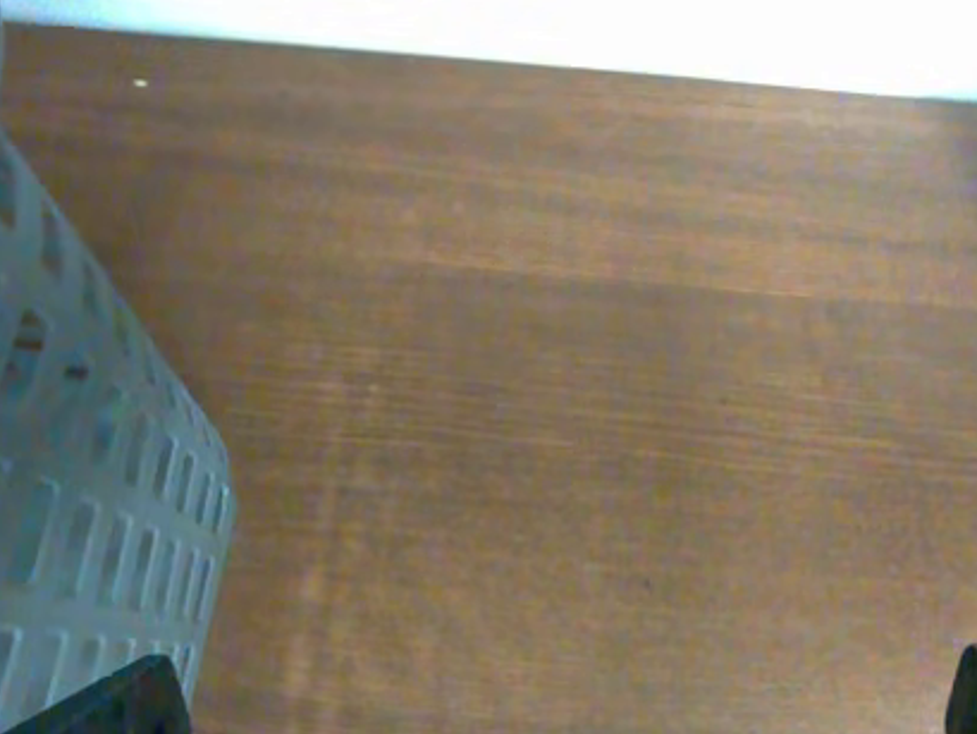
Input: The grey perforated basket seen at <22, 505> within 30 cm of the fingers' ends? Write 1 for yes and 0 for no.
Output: 1
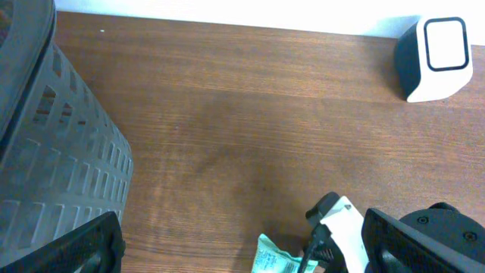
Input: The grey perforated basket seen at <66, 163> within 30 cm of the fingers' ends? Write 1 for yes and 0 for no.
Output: 1
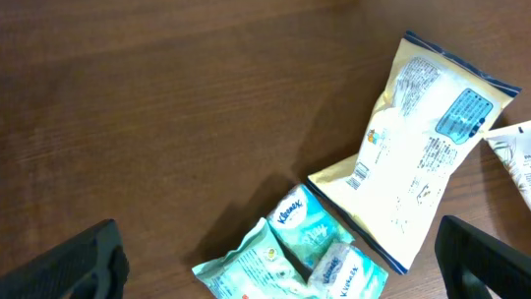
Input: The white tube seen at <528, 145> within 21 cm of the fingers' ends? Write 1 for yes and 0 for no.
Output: 0
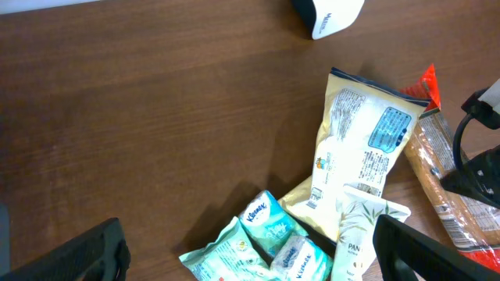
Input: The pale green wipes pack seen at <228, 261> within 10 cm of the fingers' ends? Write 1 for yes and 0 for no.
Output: 0
